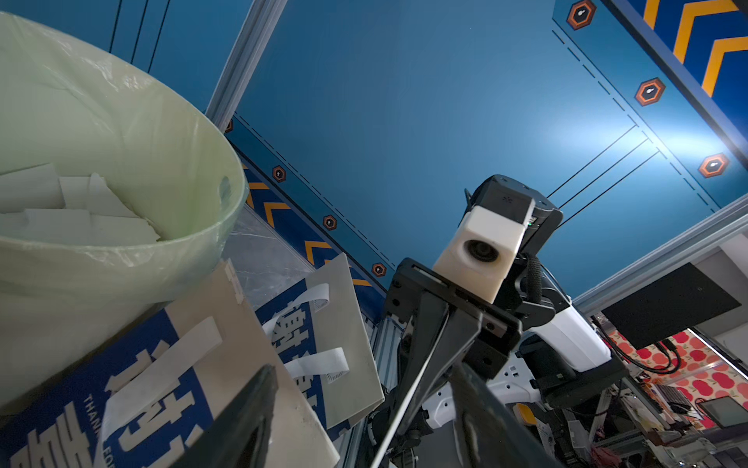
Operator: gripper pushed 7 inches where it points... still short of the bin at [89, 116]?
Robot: Yes.
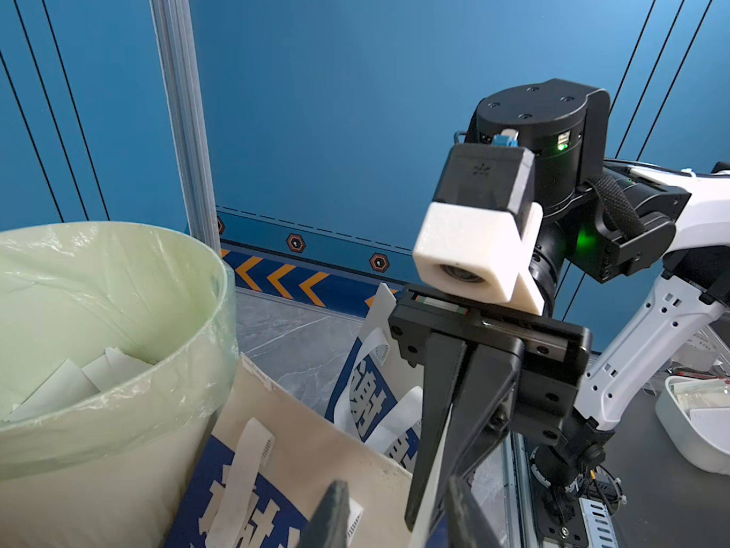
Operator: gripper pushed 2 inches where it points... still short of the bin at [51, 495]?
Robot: Yes.
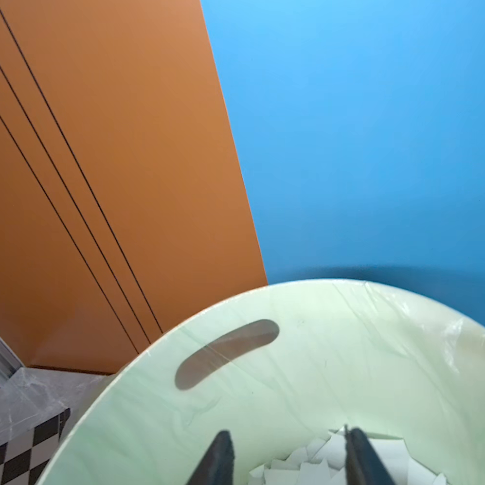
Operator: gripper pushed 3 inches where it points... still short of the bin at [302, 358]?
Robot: Yes.
